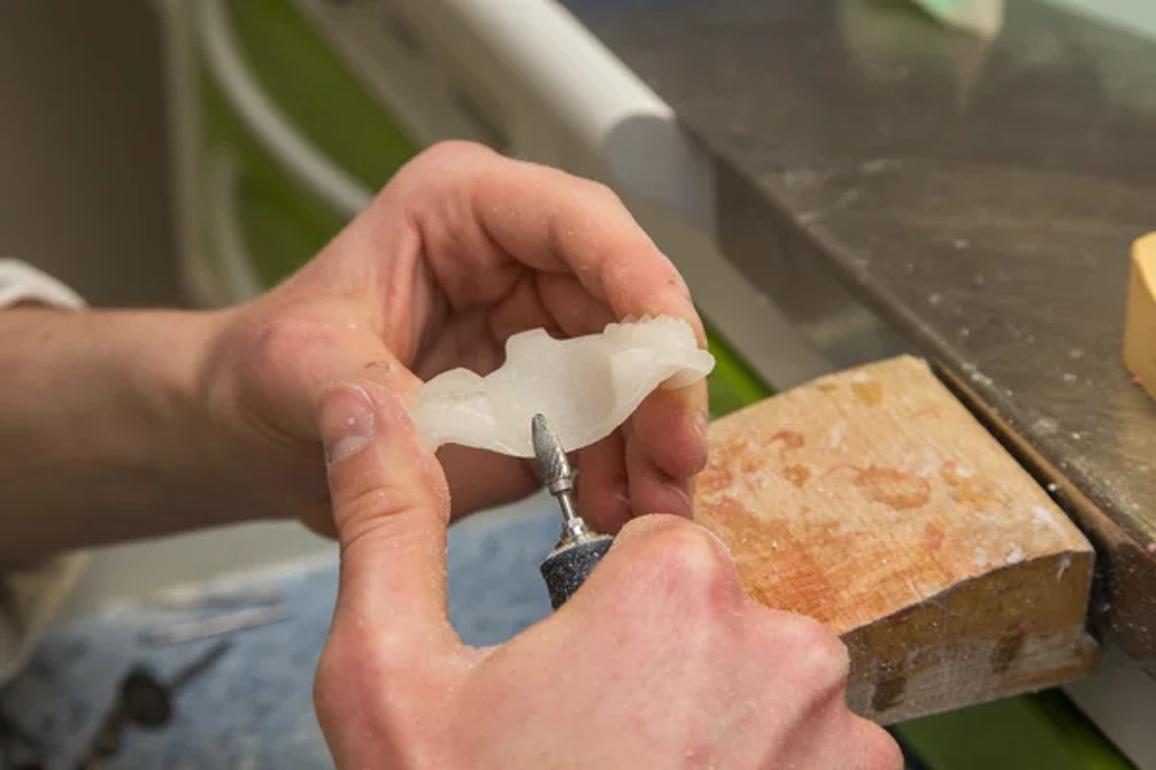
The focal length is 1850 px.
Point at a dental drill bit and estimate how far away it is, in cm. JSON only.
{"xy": [575, 528], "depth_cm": 40.3}
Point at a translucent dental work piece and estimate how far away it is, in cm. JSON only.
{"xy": [561, 385], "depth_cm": 44.2}
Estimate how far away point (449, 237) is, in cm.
50.8
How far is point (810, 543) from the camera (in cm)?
41.7
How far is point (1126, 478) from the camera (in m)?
0.423
